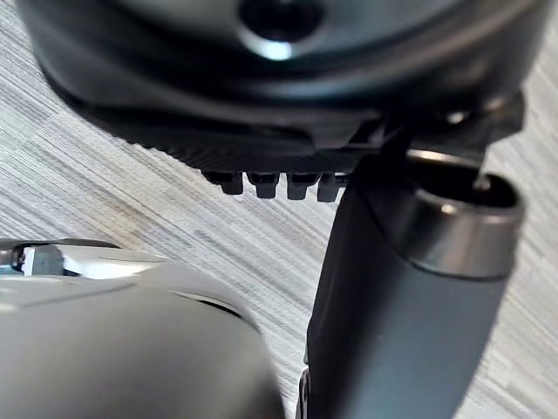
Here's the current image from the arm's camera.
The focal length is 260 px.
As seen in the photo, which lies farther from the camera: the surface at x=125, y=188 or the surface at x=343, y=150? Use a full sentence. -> As for the surface at x=125, y=188 and the surface at x=343, y=150, the farther away is the surface at x=125, y=188.
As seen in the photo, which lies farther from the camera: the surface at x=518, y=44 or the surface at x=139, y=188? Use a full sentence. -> As for the surface at x=518, y=44 and the surface at x=139, y=188, the farther away is the surface at x=139, y=188.
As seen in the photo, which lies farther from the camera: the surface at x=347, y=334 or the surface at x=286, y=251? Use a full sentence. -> As for the surface at x=347, y=334 and the surface at x=286, y=251, the farther away is the surface at x=286, y=251.
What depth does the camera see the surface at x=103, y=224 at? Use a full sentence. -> The z-distance from the camera to the surface at x=103, y=224 is 47.6 cm.
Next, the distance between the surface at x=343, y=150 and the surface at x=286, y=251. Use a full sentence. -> The Euclidean distance from the surface at x=343, y=150 to the surface at x=286, y=251 measures 53.9 cm.
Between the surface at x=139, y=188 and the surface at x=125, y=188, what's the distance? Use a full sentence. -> The actual distance between the surface at x=139, y=188 and the surface at x=125, y=188 is close to 2.5 cm.
